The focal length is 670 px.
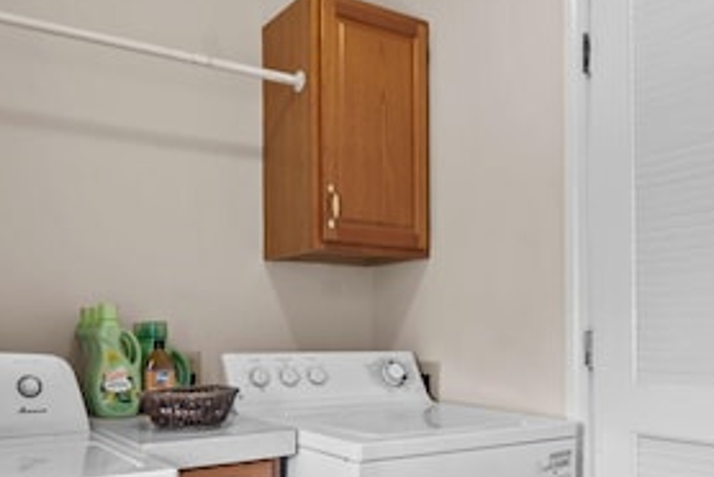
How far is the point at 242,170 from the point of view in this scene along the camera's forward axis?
2.34 meters

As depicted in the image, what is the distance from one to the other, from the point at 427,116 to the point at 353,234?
53 cm

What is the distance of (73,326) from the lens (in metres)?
1.90

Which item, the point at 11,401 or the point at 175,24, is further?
the point at 175,24

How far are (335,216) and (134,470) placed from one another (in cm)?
117

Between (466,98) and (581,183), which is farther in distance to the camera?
(466,98)

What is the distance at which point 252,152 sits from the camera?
236 cm

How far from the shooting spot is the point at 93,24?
82.4 inches

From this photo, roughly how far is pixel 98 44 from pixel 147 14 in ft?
0.86

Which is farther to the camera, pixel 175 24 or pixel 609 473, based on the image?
pixel 175 24

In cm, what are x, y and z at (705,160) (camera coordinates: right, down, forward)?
(78, -16, 167)

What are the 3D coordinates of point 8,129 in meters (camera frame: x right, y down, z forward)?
(-1.01, -0.31, 1.89)

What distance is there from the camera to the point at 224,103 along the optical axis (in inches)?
91.2

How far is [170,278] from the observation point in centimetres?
212

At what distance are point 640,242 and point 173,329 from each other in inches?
53.5

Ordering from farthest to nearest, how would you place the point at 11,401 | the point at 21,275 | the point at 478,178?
the point at 478,178 > the point at 21,275 > the point at 11,401

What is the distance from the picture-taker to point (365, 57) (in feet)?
7.52

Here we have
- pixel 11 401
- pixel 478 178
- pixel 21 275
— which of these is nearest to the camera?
pixel 11 401

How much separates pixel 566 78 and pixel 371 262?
0.96 metres

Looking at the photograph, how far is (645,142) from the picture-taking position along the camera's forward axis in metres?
1.79

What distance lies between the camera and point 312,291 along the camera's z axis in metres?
2.46

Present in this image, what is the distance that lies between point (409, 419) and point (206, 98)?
1.25 m

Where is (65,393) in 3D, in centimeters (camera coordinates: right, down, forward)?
(-74, 39, 157)
